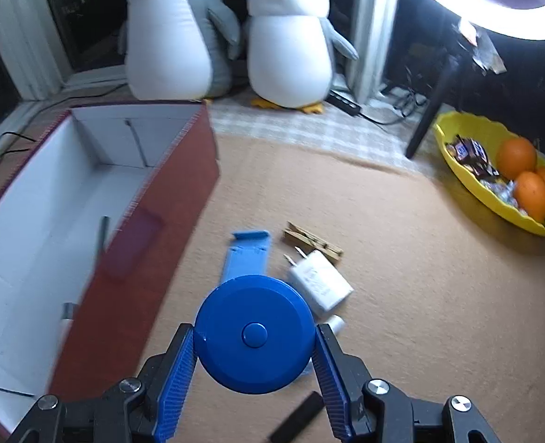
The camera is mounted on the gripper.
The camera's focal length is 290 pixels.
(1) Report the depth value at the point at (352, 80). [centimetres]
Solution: About 43.0 cm.
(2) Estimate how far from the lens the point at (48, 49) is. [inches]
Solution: About 17.2 in.
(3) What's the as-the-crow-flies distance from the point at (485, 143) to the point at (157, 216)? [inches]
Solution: About 19.3 in.
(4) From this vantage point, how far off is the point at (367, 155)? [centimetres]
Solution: About 36.0 cm.
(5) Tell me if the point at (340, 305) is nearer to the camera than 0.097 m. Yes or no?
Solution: No.
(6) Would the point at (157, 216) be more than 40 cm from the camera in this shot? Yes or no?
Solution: No.
